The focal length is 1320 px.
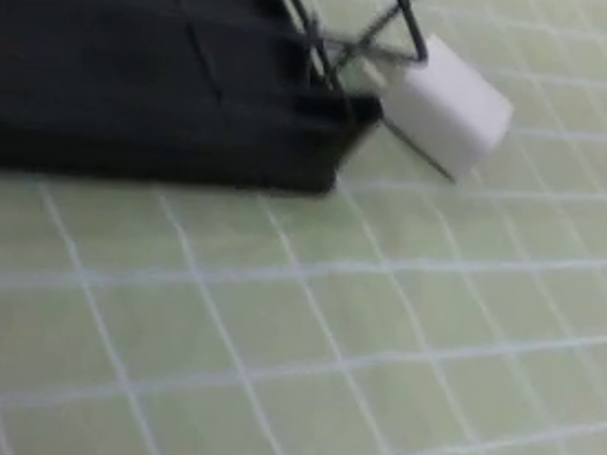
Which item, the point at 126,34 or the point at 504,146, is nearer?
the point at 126,34

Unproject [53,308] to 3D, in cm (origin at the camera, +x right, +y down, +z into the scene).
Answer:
(-8.1, 2.7, 43.0)

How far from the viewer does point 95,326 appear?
43.7cm

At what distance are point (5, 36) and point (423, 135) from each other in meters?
0.220

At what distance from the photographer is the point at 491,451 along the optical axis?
0.514 meters

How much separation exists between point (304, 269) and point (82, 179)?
98 mm

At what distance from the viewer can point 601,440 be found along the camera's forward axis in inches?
22.09

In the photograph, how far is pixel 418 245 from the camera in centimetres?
57.9

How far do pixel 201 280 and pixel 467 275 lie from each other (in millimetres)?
151

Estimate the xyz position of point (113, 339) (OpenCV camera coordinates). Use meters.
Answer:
(-0.063, 0.037, 0.438)

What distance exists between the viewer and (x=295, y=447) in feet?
1.489

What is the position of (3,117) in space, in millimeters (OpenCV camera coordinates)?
(-98, -36, 438)

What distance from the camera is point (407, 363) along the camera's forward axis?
20.50 inches

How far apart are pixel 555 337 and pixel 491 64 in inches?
7.86

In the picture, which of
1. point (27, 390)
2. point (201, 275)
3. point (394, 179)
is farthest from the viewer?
point (394, 179)

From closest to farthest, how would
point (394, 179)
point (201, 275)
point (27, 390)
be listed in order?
point (27, 390), point (201, 275), point (394, 179)

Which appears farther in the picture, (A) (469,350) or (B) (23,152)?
(A) (469,350)

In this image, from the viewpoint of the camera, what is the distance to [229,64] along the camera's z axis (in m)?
0.533

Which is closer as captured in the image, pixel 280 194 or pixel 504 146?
pixel 280 194

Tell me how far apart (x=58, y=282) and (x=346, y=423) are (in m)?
0.116

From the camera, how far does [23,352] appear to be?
1.348 ft

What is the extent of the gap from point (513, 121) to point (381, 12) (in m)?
0.091

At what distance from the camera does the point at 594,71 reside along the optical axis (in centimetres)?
81.1
